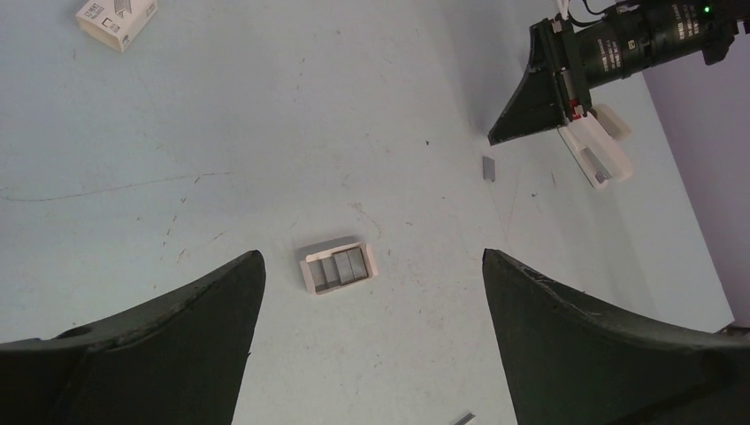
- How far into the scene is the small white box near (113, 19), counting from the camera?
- ~284 millimetres
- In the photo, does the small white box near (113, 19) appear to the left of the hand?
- yep
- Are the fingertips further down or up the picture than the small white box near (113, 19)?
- down
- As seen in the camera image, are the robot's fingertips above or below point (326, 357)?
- above
